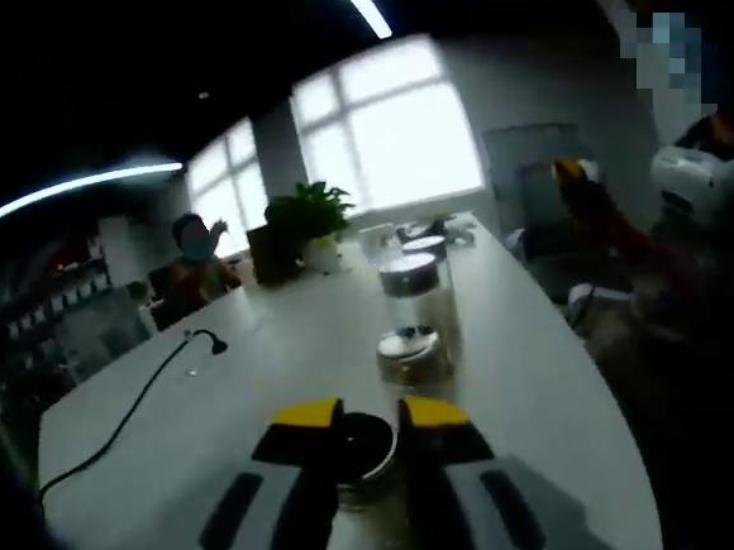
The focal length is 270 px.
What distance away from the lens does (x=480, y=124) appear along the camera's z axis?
202.7cm

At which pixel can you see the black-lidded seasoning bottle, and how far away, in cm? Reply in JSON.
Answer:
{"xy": [360, 453], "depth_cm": 9.0}

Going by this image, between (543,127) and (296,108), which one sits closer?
(543,127)

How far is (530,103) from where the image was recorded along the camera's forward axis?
1.756 meters

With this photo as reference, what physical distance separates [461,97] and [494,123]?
0.395m

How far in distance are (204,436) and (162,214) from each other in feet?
19.172

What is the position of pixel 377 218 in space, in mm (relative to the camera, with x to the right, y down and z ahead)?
(108, -579, 2653)

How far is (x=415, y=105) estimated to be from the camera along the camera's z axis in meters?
2.177

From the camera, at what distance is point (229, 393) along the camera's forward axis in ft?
1.013

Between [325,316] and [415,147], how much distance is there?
2293 mm

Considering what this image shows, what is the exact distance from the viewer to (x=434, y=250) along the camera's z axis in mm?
306

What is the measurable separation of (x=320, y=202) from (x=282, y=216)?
168 millimetres

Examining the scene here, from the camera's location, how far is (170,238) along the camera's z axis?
424.2 centimetres

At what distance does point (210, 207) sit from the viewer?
357.8cm

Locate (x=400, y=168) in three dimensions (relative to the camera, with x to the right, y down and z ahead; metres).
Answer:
(0.324, -1.044, 2.443)

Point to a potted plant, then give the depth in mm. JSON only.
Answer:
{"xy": [308, 220], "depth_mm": 1035}

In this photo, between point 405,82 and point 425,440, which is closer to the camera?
point 425,440

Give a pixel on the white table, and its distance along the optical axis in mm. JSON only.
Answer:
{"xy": [518, 387], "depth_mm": 197}

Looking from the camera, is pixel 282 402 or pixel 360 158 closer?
pixel 282 402

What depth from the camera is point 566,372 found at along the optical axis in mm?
185
